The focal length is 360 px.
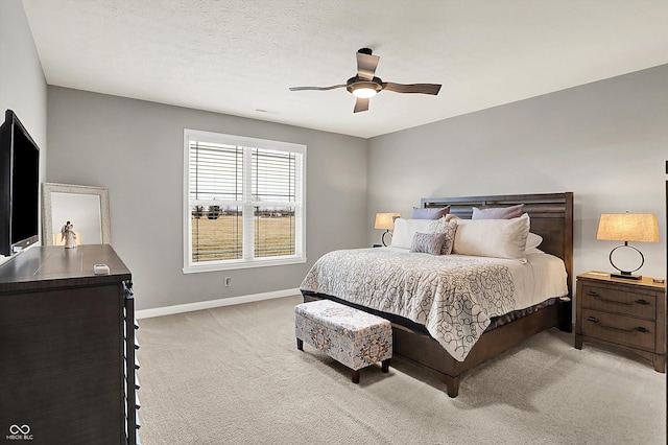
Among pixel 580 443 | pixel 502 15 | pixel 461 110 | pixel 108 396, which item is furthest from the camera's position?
pixel 461 110

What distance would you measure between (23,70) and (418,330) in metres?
3.29

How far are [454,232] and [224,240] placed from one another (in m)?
3.05

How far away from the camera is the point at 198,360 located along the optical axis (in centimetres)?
307

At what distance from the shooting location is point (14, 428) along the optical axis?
1.09 meters

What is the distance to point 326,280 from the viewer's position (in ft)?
12.1

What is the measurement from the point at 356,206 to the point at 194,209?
277 cm

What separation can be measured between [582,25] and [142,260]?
4.82 metres

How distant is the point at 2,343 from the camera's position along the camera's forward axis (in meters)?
1.07

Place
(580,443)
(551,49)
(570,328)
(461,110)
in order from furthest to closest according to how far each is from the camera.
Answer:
(461,110) > (570,328) > (551,49) > (580,443)

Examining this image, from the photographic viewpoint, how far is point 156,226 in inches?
173

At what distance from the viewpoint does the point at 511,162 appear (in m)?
4.41

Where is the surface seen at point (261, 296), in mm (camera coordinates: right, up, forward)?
(-1059, -1074, 5199)

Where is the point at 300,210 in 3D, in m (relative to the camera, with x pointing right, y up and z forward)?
(-0.54, 0.19, 5.66)

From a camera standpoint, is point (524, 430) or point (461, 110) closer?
point (524, 430)

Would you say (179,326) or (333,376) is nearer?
(333,376)

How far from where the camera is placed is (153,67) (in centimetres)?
330

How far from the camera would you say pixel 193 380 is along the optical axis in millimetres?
2719

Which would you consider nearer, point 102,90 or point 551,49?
point 551,49

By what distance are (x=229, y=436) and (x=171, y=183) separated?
3313 millimetres

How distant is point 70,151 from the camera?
3.85 m

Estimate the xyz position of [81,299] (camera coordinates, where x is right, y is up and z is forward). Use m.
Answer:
(-0.84, -0.26, 1.19)

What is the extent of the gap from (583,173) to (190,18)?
13.1 feet
